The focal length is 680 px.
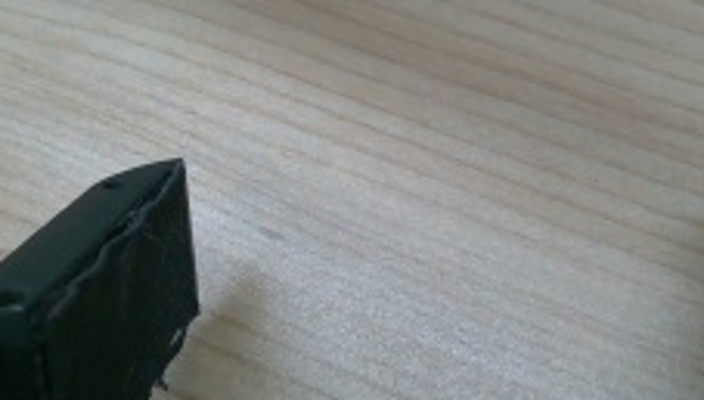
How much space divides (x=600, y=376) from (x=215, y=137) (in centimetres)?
7.6

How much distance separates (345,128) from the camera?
120mm

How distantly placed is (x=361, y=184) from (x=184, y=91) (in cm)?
4.0

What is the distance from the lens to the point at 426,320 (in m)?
0.105

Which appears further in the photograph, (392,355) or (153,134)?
(153,134)

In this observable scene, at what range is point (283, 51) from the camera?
129 millimetres

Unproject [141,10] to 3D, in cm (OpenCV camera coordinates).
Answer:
(-4.3, -3.9, 13.8)

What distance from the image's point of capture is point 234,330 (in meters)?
0.108

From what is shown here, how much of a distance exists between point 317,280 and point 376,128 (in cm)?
2.9

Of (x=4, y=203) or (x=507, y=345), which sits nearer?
(x=507, y=345)

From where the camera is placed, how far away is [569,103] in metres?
0.116

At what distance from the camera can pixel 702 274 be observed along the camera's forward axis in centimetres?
10.1

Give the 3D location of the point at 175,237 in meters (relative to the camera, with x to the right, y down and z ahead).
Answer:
(-0.022, 0.005, 0.088)

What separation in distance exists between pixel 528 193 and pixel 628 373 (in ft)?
0.104

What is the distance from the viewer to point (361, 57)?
0.126 m

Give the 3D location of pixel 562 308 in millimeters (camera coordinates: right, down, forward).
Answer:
(33, 17, 102)

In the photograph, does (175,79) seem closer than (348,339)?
No

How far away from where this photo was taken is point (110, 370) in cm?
7.4

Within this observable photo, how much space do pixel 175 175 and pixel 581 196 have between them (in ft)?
0.210

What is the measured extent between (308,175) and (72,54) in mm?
56

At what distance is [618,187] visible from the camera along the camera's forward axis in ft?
0.357
